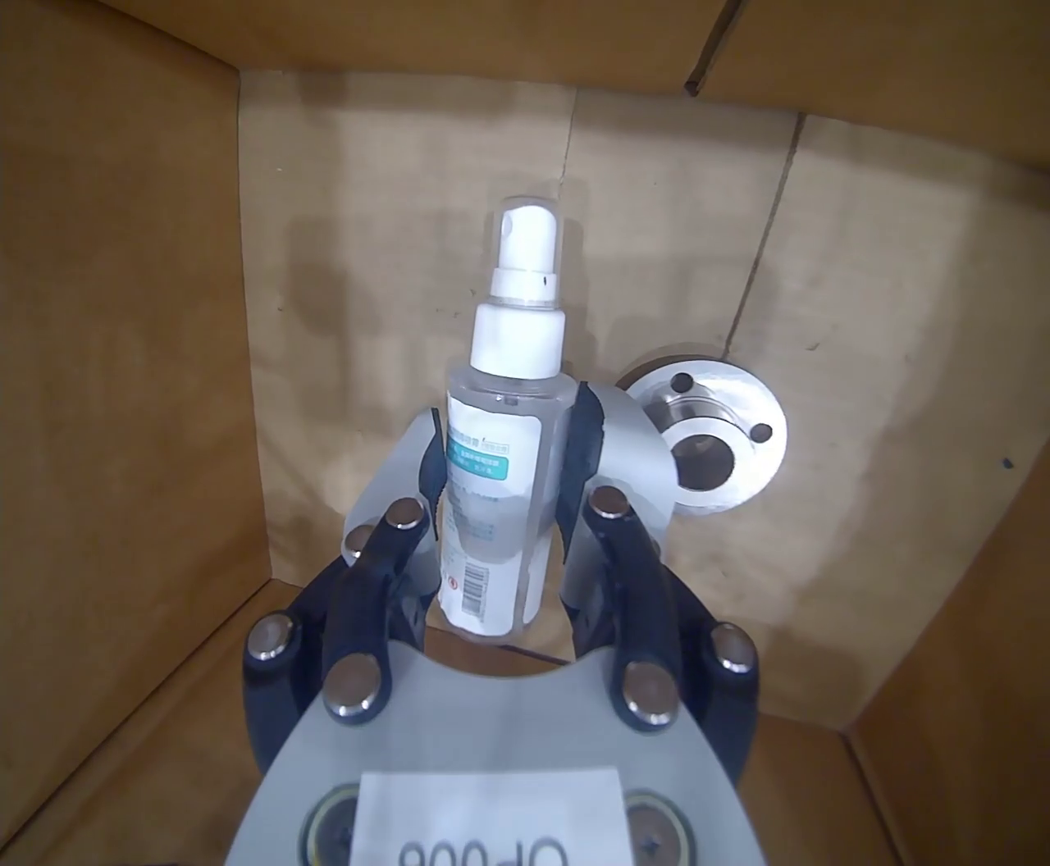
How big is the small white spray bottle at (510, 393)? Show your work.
Actual span ≈ 12.8 cm
Edge pixels: (470, 638), (543, 200)
Span in pixels = √((543 - 470)² + (638 - 200)²) = 444 px
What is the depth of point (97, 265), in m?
0.102
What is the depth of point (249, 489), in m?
0.173
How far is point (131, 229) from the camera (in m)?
0.109
